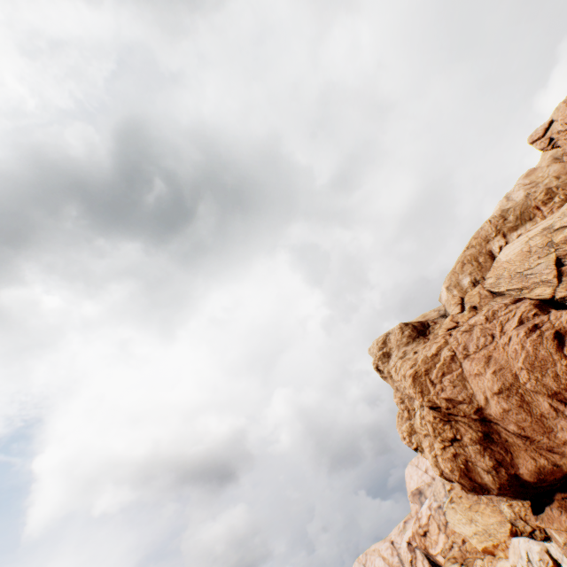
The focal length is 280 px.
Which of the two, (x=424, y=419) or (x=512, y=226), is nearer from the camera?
(x=424, y=419)

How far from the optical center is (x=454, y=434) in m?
24.3

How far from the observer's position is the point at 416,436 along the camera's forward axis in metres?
29.5

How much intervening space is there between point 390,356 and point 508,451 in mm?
18475

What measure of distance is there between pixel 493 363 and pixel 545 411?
13.2ft

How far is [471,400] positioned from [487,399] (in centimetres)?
125

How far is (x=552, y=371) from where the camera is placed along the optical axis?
62.1ft

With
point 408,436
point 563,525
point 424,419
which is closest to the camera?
point 563,525

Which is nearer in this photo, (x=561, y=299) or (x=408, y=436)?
(x=561, y=299)

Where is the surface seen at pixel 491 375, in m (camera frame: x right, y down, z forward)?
(15.96, 7.04, 21.78)

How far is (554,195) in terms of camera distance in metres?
29.6

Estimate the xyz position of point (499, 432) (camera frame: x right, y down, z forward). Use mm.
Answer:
(16800, 11626, 22078)

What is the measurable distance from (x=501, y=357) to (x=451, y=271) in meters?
16.8

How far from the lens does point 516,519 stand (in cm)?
5406

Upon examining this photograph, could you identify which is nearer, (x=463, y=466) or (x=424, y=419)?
(x=463, y=466)

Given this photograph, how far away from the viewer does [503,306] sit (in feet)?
76.2

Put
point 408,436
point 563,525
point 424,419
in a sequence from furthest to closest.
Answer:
point 408,436, point 424,419, point 563,525

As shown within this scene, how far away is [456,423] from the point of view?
2434cm

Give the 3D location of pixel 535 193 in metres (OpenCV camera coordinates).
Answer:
(27.74, -9.90, 31.20)

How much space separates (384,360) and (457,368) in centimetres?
1610

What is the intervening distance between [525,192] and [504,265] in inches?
436

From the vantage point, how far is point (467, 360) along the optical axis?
79.7ft

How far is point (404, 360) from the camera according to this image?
33.8m
